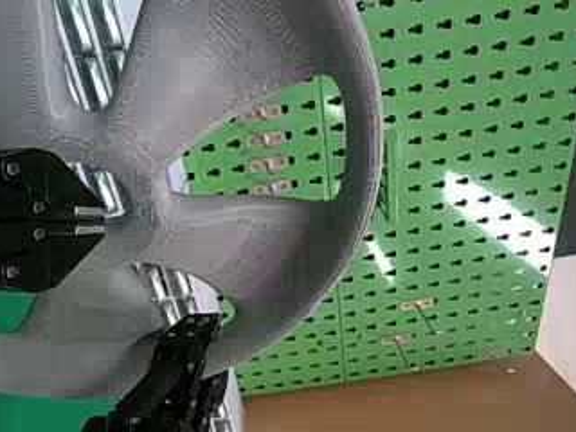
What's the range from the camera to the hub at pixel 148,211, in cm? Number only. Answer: 18.0
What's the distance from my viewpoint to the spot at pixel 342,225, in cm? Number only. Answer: 22.5
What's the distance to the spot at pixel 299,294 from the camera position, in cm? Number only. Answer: 24.2
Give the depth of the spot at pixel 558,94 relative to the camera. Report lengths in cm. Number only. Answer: 76.7
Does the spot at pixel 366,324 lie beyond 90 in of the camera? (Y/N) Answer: N
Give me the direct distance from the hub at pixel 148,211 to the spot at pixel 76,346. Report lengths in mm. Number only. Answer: 136
